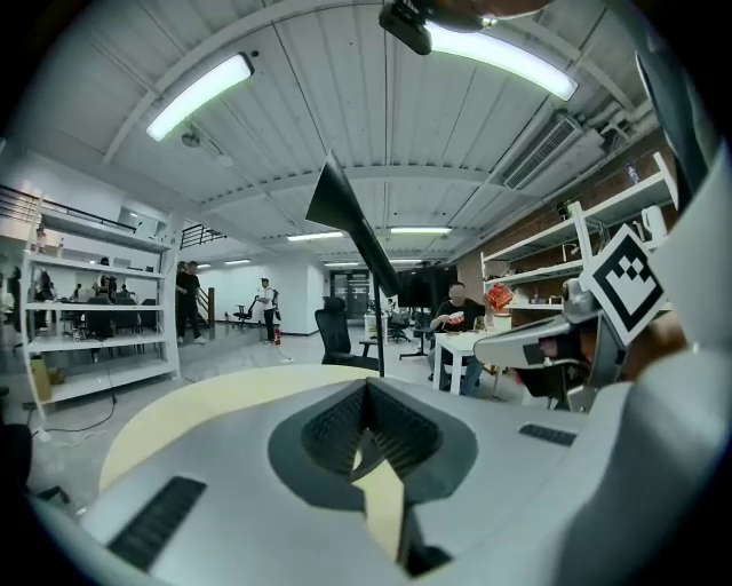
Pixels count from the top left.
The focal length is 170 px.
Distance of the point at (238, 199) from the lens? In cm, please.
Looks like 223.9 cm.
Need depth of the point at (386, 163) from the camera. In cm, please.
Depth: 202.7 cm.
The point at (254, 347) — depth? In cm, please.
It's roughly 368.6 cm from the lens.
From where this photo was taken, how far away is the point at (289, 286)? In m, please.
It's about 5.217 m away.
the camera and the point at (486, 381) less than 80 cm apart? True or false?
False
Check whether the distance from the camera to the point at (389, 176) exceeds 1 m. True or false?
True
